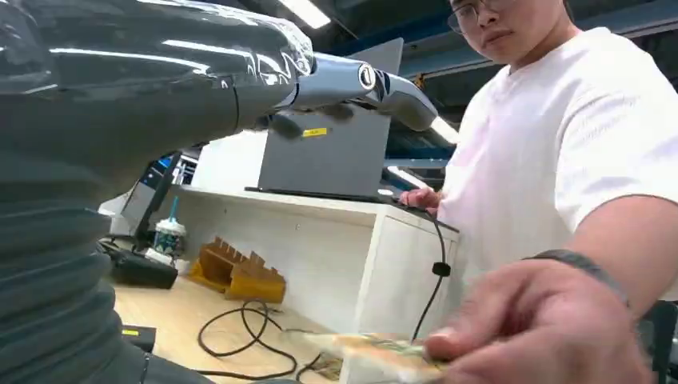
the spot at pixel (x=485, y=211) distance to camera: 59.9 cm.
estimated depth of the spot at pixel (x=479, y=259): 60.5 cm.
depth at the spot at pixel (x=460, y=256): 62.4 cm.
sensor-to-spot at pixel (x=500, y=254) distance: 57.8 cm.
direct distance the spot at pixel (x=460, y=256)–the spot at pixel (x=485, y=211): 9.3 cm.
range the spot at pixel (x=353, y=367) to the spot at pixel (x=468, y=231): 31.8 cm.
